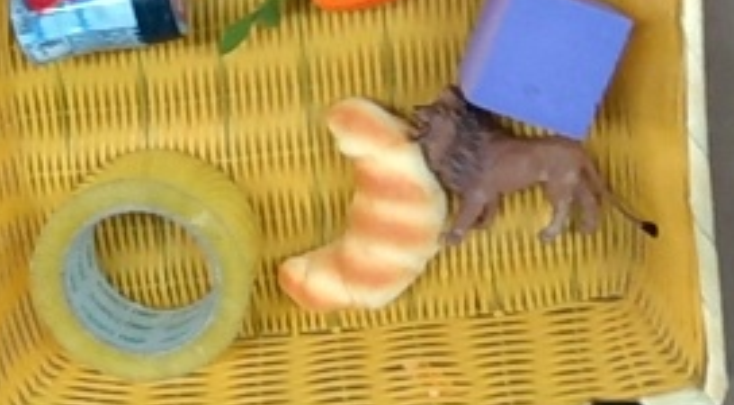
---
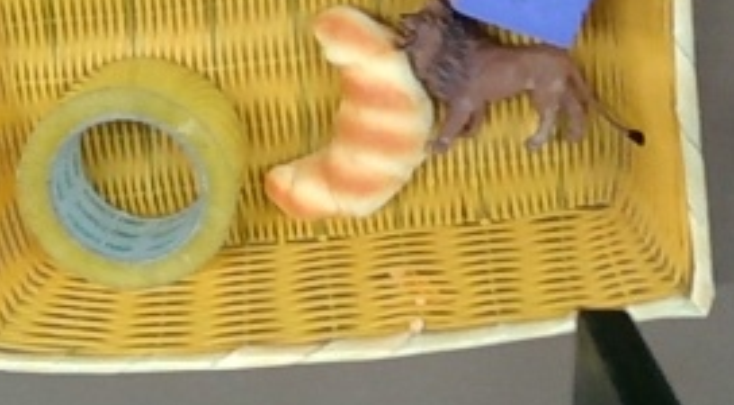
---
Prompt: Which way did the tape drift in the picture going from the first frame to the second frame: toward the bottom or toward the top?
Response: Toward the top

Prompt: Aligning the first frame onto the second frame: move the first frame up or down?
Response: Up

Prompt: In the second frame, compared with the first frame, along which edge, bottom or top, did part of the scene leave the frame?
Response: Top

